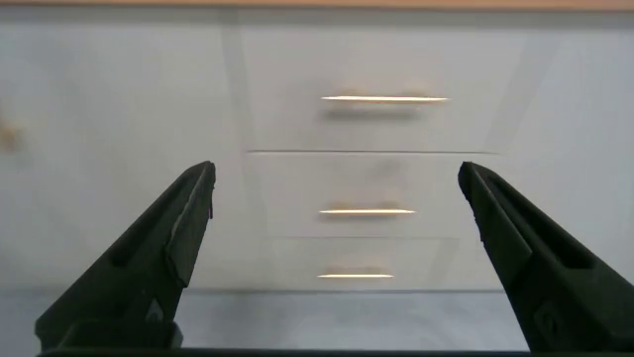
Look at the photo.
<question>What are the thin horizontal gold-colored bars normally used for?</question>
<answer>They are handles used for pulling something open.</answer>
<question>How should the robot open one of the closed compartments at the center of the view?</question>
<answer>Grip its handle and pull gently.</answer>
<question>How long would a straight line from the drawers near (297, 100) to the spot at (313, 231) be? Roughly is fine. Spell it out.</question>
<answer>Thirty centimetres.</answer>
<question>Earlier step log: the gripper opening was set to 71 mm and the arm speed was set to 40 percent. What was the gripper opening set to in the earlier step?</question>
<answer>The gripper opening was set to 71 mm.</answer>
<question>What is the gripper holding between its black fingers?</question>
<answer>Nothing, it is empty.</answer>
<question>I want to know how far the drawers near (297, 100) is from the camera. Roughly is fine. Spell it out.</question>
<answer>Forty-seven centimetres.</answer>
